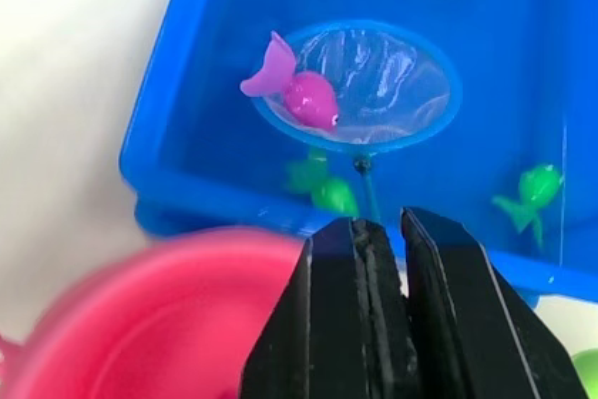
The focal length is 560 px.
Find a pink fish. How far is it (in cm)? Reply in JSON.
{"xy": [308, 99], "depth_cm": 20.9}
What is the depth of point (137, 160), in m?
0.178
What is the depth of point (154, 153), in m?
0.179
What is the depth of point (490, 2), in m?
0.297
